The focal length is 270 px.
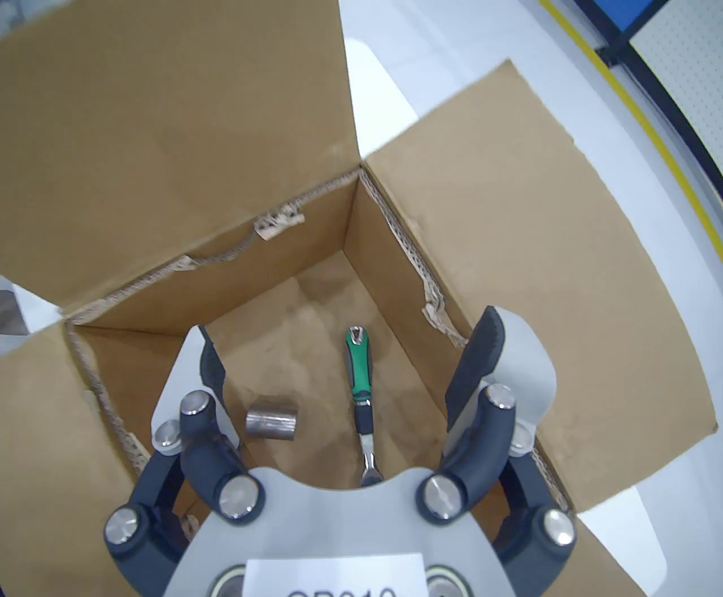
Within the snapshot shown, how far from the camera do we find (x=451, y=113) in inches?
7.38

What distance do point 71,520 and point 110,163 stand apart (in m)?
0.21

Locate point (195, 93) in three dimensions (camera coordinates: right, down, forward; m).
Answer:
(-0.075, -0.096, 0.120)

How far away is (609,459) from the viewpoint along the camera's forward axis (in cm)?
17.6

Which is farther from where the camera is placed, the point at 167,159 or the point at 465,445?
the point at 167,159

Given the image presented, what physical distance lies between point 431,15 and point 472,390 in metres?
1.91

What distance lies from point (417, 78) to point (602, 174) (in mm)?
1007

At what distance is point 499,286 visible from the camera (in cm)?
18.4

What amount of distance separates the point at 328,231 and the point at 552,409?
0.23 metres

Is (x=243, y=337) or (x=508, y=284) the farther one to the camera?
(x=243, y=337)

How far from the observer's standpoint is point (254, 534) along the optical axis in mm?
53

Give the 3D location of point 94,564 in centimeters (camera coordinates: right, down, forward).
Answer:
(-16.1, 16.3, 14.6)

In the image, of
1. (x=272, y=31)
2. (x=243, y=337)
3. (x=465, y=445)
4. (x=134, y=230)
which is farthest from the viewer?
(x=243, y=337)

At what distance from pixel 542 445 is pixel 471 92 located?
0.25 meters

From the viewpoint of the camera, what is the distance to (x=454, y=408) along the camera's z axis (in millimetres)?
93

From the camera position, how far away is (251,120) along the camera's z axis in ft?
0.47

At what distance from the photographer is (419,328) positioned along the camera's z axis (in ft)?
0.83

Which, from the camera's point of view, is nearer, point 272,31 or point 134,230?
point 272,31

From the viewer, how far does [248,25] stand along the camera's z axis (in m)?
0.11

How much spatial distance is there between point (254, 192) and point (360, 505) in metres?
0.18

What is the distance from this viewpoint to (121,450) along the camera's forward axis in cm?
16.6

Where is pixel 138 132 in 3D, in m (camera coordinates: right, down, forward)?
(-0.103, -0.078, 0.120)

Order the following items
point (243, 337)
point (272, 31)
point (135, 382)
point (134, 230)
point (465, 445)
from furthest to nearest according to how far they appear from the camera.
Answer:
point (243, 337) → point (135, 382) → point (134, 230) → point (272, 31) → point (465, 445)
